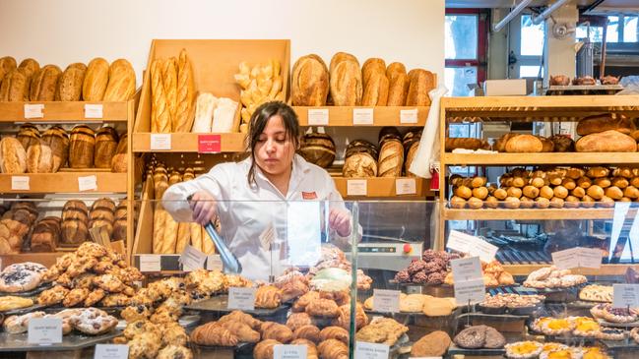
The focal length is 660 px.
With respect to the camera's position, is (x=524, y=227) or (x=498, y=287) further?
(x=524, y=227)

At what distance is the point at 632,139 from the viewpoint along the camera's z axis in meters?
3.53

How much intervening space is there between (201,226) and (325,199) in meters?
0.91

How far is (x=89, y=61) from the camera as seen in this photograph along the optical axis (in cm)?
397

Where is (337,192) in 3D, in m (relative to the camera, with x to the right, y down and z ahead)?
(0.08, 0.06, 3.16)

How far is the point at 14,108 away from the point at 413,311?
256 cm

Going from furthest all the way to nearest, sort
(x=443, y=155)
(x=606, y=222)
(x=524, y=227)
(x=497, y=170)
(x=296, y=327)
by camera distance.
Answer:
(x=497, y=170) > (x=443, y=155) > (x=524, y=227) > (x=606, y=222) > (x=296, y=327)

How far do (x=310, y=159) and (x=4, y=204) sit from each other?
6.15ft

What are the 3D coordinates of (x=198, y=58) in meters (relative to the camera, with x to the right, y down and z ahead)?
(-0.72, -0.72, 3.96)

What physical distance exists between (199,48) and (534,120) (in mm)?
2039

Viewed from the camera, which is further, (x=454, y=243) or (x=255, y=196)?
(x=255, y=196)

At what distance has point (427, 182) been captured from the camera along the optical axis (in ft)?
11.8

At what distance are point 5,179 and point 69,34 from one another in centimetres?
103

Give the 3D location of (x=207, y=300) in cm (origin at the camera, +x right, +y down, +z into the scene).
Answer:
(-33, 36, 197)

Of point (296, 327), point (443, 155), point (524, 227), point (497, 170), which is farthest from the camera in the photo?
point (497, 170)

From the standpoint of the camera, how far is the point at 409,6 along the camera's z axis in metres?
4.02

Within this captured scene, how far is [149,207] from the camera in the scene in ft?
7.33

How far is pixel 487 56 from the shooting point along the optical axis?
817 cm

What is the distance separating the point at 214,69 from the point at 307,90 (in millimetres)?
699

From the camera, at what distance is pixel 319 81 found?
3.61 metres

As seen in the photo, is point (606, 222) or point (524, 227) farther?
point (524, 227)

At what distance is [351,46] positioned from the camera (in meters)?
4.00

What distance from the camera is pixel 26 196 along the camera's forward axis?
13.0 feet
